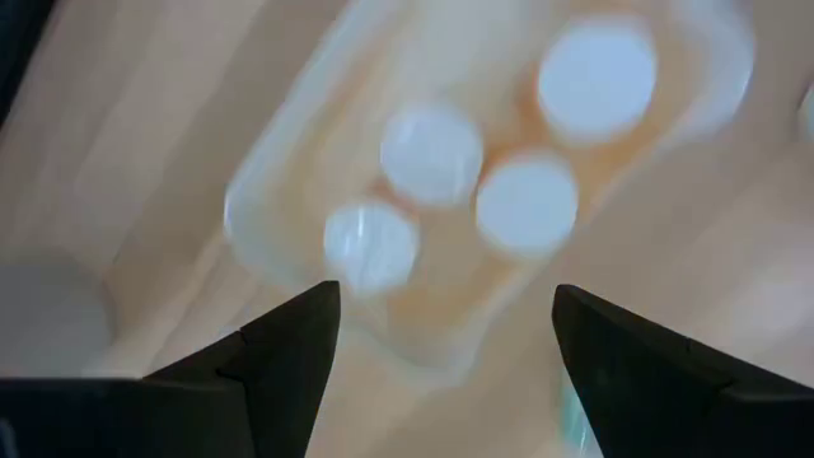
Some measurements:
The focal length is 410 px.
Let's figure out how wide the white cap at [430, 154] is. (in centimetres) 4.3 cm
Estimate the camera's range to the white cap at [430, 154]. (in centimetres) 17.5 cm
